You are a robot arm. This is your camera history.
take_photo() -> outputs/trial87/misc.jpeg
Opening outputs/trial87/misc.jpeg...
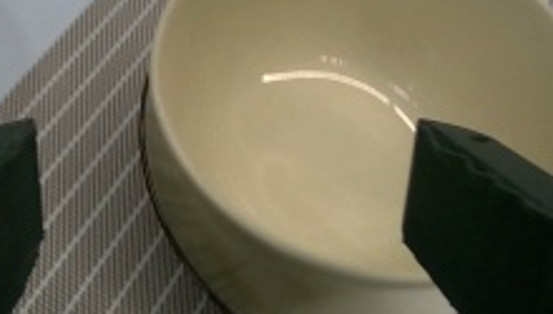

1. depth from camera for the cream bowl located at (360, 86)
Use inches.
8.8 inches or so.
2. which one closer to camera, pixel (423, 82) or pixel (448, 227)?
Pixel (448, 227) is nearer the lens.
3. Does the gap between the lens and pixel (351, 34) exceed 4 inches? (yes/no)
yes
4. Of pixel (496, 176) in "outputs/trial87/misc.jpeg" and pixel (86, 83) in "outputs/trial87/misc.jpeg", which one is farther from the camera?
Pixel (86, 83) in "outputs/trial87/misc.jpeg" is the more distant one.
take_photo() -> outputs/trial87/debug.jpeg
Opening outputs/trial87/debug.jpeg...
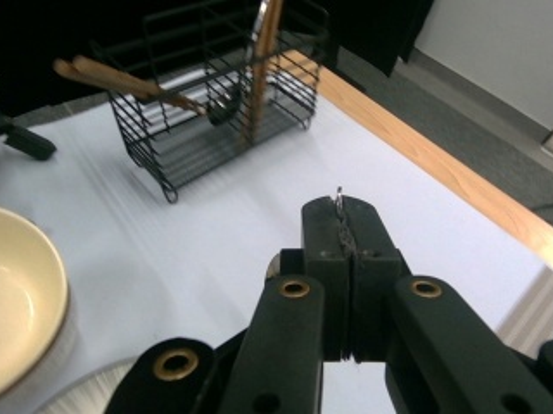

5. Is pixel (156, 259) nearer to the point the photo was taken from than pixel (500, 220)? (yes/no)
yes
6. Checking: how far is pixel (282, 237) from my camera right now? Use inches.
Depth: 14.5 inches.
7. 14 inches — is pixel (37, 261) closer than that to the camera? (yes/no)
yes
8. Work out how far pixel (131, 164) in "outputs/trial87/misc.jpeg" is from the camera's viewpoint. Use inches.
About 8.3 inches.
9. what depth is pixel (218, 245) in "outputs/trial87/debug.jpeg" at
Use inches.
Maybe 14.0 inches.
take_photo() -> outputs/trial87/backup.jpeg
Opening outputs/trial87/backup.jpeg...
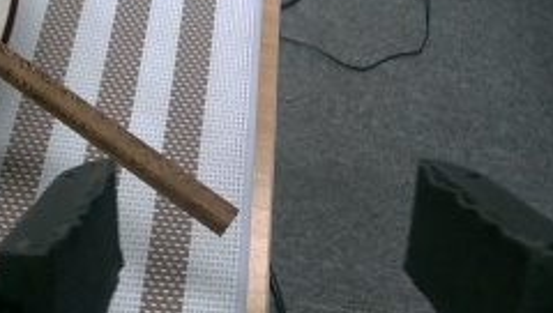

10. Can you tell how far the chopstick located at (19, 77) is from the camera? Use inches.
Maybe 3.8 inches.
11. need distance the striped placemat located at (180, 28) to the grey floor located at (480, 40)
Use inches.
Close to 42.3 inches.
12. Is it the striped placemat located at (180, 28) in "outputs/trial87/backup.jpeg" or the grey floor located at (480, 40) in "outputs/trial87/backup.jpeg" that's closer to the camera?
Closer: the striped placemat
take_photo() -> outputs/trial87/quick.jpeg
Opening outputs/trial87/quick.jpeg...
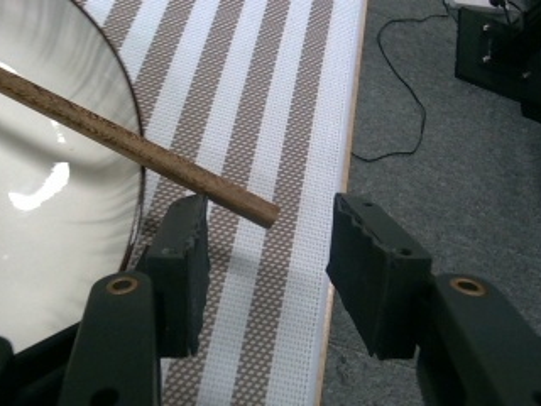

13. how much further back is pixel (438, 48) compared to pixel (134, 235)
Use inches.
43.1 inches farther.
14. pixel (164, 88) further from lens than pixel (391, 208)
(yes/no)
no
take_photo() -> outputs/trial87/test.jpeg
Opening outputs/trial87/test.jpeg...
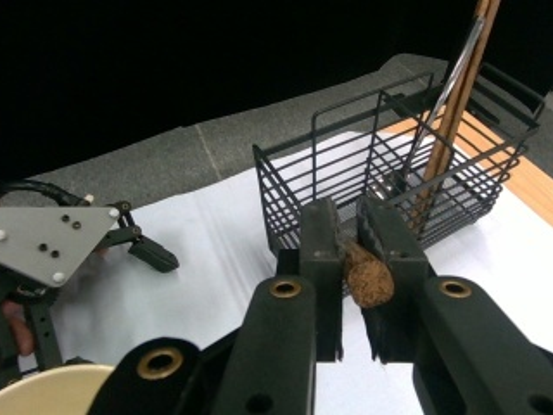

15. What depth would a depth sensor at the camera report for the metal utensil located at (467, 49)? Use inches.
Maybe 11.0 inches.
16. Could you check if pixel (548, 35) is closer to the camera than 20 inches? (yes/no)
no
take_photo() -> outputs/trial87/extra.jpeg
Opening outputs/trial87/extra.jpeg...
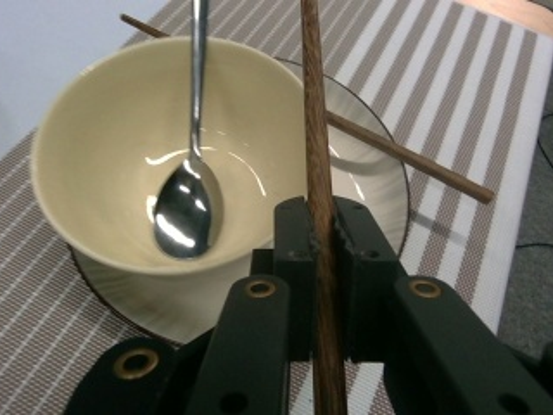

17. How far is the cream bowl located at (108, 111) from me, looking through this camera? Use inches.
7.3 inches or so.
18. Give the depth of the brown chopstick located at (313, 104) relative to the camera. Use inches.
It's 5.0 inches away.
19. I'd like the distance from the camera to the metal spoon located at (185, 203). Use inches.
Close to 7.2 inches.
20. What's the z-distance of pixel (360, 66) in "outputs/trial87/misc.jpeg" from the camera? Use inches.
About 8.6 inches.
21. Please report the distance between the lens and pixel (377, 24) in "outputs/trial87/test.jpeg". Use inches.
It's roughly 49.7 inches from the lens.
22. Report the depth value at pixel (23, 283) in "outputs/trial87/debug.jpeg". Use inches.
Roughly 10.5 inches from the viewpoint.
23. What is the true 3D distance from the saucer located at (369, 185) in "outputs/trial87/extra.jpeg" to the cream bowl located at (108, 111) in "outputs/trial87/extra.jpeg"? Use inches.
About 5.8 inches apart.
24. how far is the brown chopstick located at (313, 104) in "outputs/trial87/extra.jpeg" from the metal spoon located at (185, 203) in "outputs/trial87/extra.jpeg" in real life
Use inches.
That's roughly 3.4 inches.
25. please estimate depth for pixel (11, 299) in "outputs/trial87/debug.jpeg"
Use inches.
The camera is 10.4 inches from pixel (11, 299) in "outputs/trial87/debug.jpeg".
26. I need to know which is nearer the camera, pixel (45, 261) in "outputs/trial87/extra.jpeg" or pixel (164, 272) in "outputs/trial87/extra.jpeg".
Pixel (164, 272) in "outputs/trial87/extra.jpeg" is nearer the lens.
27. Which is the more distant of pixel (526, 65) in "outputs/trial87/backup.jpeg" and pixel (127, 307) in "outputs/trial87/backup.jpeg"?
Pixel (526, 65) in "outputs/trial87/backup.jpeg" is the more distant one.
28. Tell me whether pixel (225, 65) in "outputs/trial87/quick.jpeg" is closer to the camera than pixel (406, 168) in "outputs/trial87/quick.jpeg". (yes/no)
yes
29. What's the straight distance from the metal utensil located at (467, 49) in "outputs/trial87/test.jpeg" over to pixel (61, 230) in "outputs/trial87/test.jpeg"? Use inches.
About 12.3 inches.
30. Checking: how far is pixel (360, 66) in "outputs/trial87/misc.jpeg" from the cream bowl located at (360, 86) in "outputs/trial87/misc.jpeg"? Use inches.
Around 0.3 inches, point to point.
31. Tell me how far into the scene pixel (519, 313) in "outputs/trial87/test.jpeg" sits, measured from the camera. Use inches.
About 11.9 inches.
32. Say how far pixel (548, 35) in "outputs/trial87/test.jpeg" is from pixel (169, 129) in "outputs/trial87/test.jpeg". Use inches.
About 48.0 inches.
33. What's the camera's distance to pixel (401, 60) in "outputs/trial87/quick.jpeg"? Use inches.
Looks like 44.5 inches.
